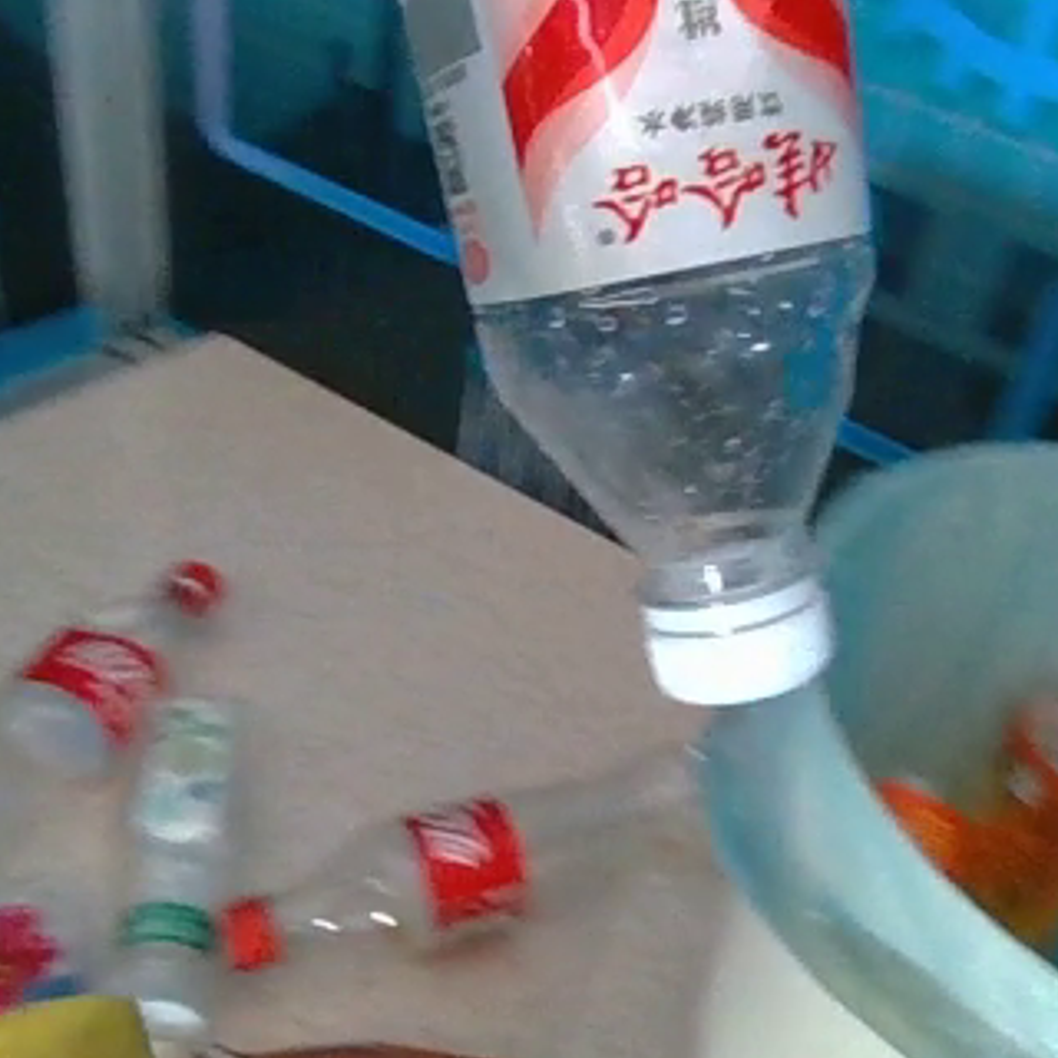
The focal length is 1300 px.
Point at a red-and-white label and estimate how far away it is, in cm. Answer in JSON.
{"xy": [633, 67], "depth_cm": 17.3}
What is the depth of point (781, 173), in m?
0.182
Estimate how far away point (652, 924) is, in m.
0.633
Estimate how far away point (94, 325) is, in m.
0.983
